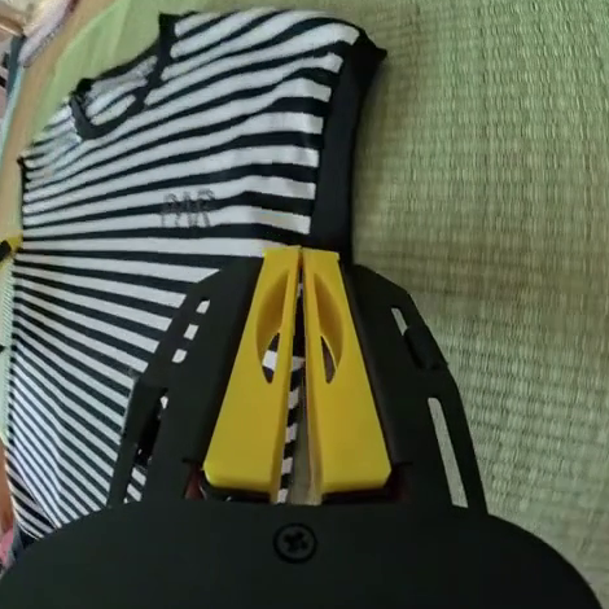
- farthest of the point at x=158, y=106 and the point at x=245, y=167: the point at x=158, y=106
- farthest of the point at x=546, y=140 and the point at x=337, y=1: the point at x=337, y=1
- farthest of the point at x=507, y=121 and the point at x=126, y=4: the point at x=126, y=4
- distance the point at x=126, y=4 to the point at x=546, y=140: 46 cm
- lens-to-point at x=150, y=26 distance: 26 cm
